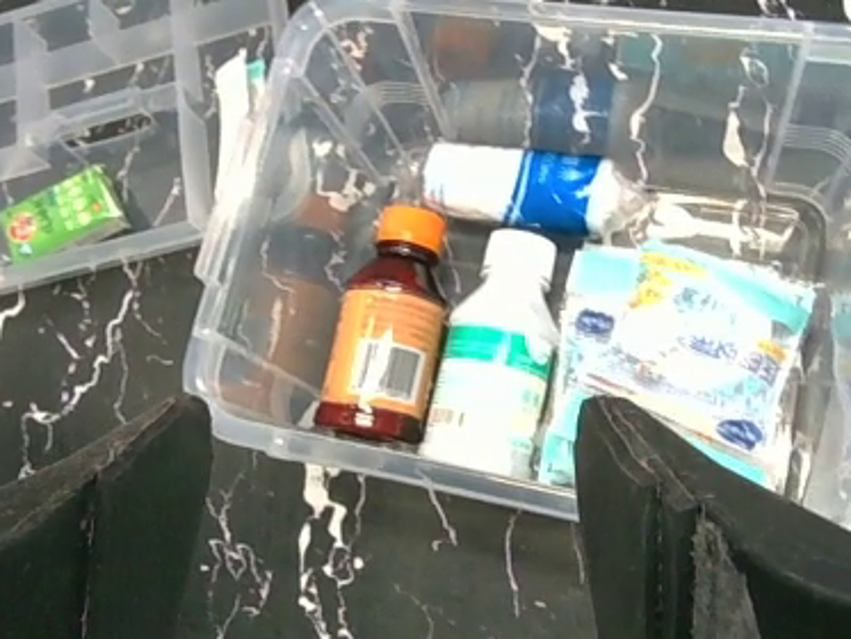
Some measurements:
Hooking the small green box @ <58, 213> and towing it rightward across the picture would take it which way, away from the centre or toward the centre?
Answer:
toward the centre
If you spun the picture half a turn, which of the blue-white tube or the amber bottle @ <384, 327> would sit higher in the frame?
Answer:
the amber bottle
Would nudging the amber bottle @ <384, 327> leftward in the camera's view give it more room from the blue-white tube?
Answer:
yes
If the gripper must avoid moving toward the blue-white tube, should it shift left or right in the camera image?
Answer:
left
